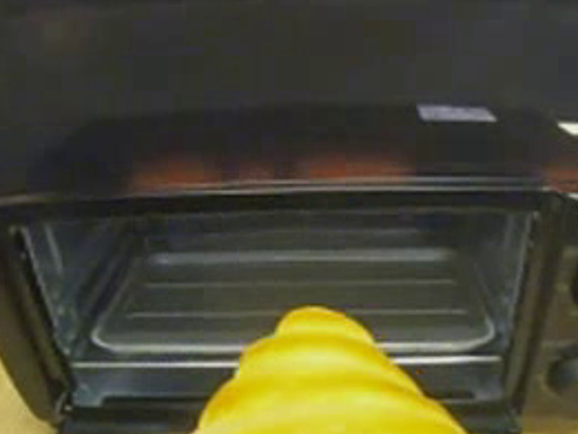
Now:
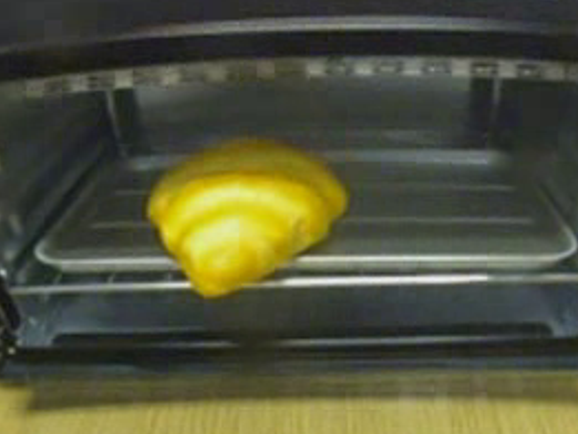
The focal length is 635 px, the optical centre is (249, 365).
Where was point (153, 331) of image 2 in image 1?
[176, 395]
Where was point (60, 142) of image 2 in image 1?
[102, 243]
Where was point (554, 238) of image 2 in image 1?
[478, 326]
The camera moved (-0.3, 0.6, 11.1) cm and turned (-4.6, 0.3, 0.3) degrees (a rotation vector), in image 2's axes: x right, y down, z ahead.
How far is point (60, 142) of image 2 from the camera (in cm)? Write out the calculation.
Same point in image 1: (102, 243)
Lens distortion: too large to triangulate
Depth by eye ≈ 31.8 cm
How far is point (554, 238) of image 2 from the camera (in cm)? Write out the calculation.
Same point in image 1: (478, 326)
Lens distortion: too large to triangulate
Depth by eye ≈ 26.6 cm
